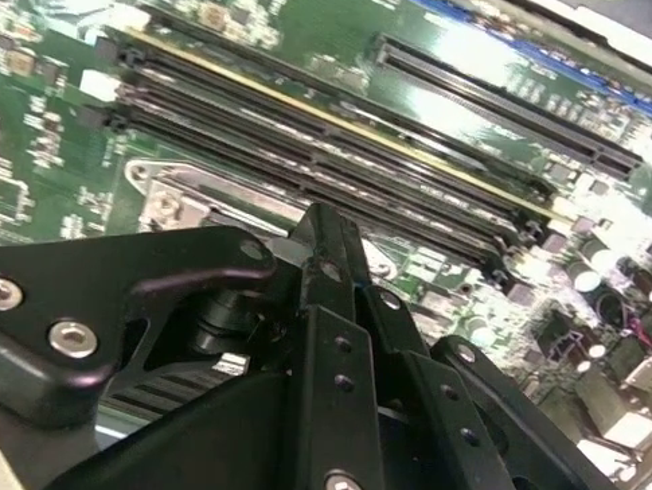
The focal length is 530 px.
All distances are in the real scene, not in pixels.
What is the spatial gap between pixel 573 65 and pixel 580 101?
0.51 inches

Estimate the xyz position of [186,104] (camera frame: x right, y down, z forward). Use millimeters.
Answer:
(-45, -45, 170)

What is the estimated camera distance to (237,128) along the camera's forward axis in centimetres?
17.5

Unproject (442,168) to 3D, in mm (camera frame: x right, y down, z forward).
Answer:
(39, -25, 182)

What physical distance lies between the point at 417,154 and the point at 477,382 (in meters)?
0.090

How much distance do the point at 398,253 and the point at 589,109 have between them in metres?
0.077

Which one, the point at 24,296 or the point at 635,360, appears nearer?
the point at 24,296

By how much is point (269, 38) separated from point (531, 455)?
134 mm

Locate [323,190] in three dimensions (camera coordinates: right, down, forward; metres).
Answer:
(-0.001, -0.019, 0.183)

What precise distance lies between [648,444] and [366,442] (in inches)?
7.08

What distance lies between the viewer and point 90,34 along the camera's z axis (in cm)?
16.3

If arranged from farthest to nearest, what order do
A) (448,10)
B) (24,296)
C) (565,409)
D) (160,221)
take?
(565,409) > (160,221) > (448,10) > (24,296)

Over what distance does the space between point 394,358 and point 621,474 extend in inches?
6.30

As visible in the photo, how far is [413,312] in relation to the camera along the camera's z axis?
0.205 meters

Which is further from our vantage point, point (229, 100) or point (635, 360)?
point (635, 360)

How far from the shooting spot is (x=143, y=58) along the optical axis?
155mm

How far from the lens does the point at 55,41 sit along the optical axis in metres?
0.164

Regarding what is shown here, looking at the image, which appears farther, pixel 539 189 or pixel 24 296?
pixel 539 189

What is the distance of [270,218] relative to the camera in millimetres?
189

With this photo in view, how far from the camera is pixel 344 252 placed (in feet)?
0.445

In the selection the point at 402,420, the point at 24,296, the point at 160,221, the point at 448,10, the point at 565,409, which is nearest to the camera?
the point at 24,296

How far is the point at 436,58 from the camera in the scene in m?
0.168

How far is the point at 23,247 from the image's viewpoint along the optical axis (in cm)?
7.6
